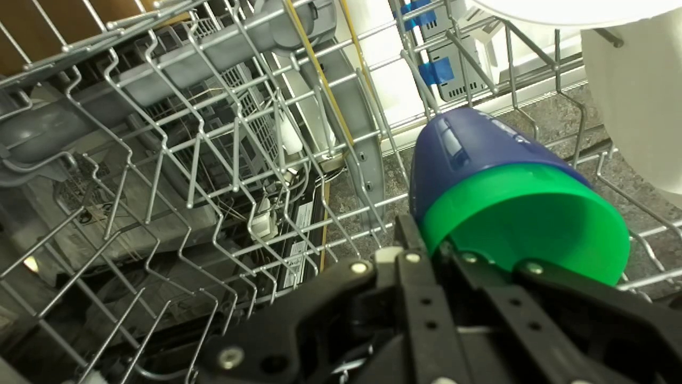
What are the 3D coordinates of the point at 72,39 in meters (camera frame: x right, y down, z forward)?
(-0.210, -0.120, 0.305)

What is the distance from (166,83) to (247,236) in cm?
36.7

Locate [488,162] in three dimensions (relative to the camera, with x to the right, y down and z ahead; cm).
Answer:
(5.4, -1.1, 14.6)

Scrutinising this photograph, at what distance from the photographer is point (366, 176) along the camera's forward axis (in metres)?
0.349

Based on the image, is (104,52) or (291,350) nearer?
(291,350)

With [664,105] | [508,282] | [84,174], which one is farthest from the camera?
[84,174]

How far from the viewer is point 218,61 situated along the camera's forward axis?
0.964ft

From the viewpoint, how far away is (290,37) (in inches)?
11.16

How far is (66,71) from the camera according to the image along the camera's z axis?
302 mm

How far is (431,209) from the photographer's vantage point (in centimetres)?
15.2

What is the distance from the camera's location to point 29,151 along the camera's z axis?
287 millimetres

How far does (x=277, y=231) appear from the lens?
0.644 m

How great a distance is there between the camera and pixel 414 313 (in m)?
0.092

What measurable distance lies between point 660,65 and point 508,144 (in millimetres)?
108

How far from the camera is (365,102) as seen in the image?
0.326m

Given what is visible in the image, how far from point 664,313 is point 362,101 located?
258 mm

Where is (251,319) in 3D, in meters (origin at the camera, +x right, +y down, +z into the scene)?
(-0.023, 0.031, 0.097)

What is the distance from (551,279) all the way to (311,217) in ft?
1.687

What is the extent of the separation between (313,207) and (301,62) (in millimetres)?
364

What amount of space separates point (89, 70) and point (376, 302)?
0.296m

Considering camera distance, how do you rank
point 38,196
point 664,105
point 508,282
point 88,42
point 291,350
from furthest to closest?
point 38,196
point 88,42
point 664,105
point 508,282
point 291,350

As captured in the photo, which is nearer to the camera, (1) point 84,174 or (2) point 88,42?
(2) point 88,42

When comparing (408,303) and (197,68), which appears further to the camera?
(197,68)
